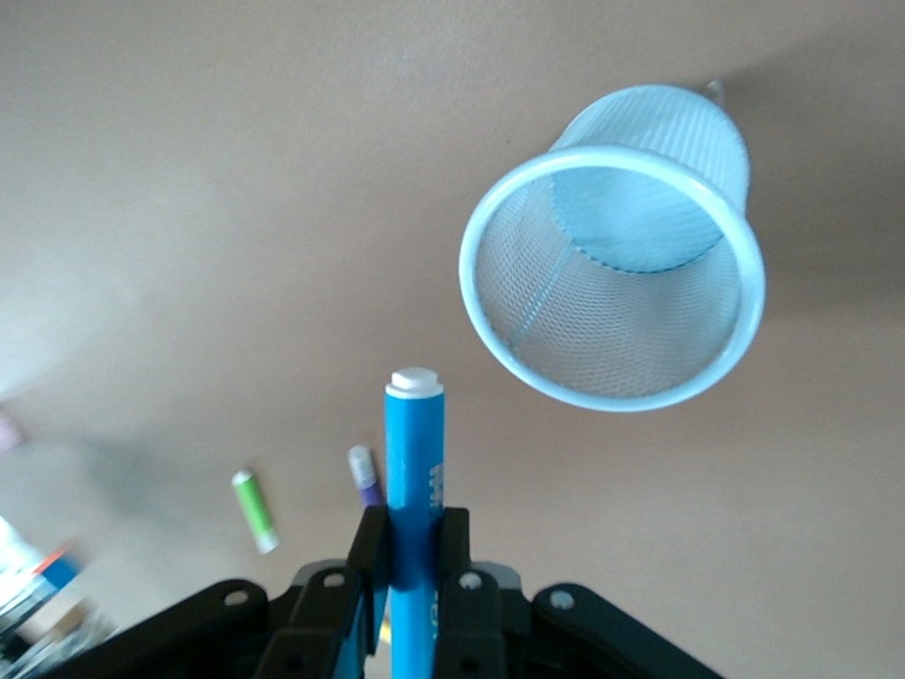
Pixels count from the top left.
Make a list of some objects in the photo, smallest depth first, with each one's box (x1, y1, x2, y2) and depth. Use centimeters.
1. blue mesh pencil cup: [460, 85, 765, 412]; 25.5 cm
2. purple marker: [348, 446, 386, 506]; 44.8 cm
3. green marker: [232, 468, 279, 555]; 57.4 cm
4. pink object: [0, 412, 24, 453]; 88.4 cm

